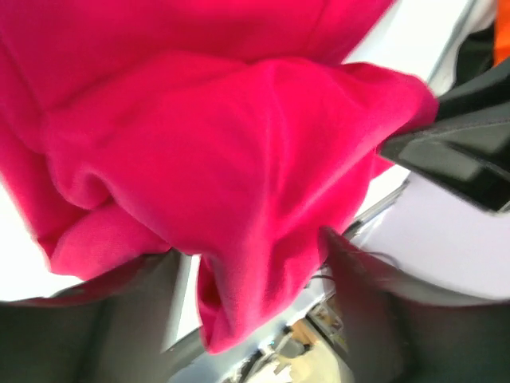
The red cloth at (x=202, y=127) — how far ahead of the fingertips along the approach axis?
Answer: approx. 22 millimetres
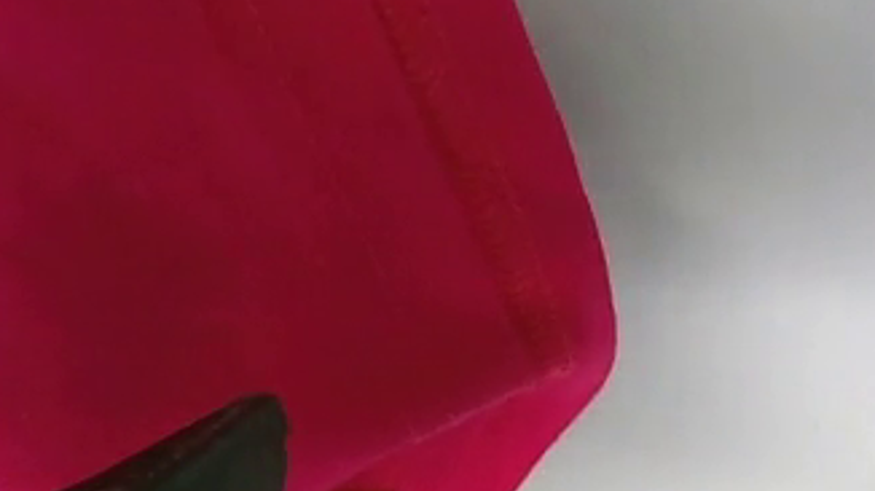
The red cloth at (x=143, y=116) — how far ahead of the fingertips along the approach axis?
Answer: approx. 27 millimetres
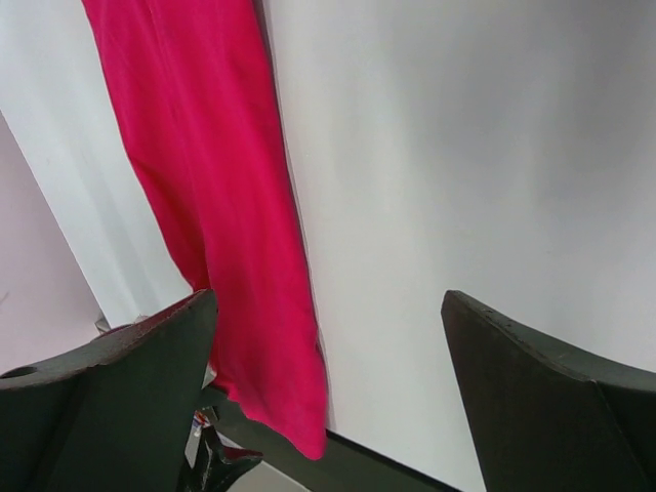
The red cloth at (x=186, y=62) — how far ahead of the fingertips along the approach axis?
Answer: approx. 199 millimetres
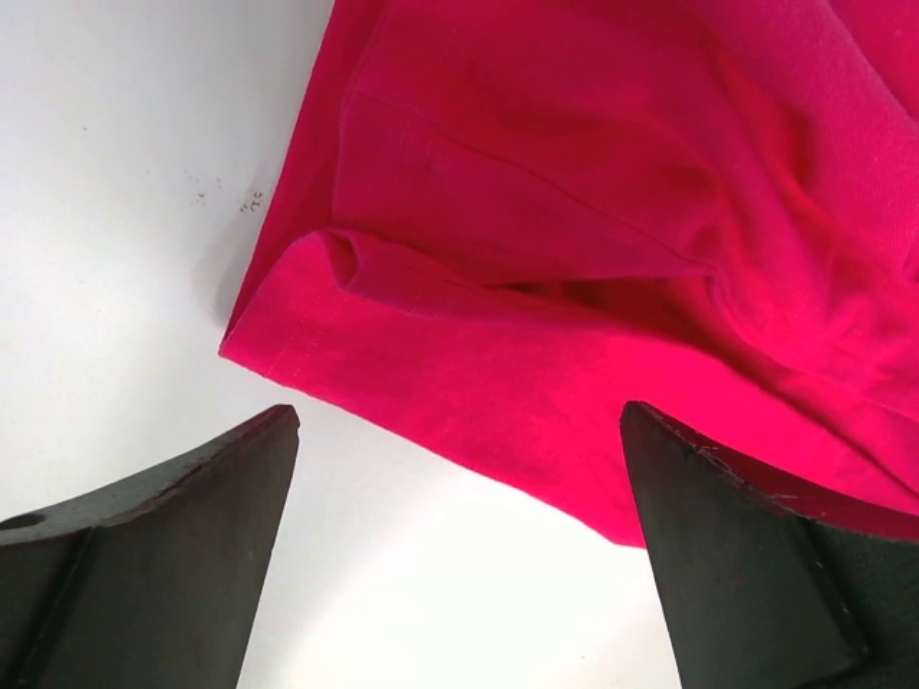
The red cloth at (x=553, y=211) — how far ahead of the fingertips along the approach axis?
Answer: approx. 38 millimetres
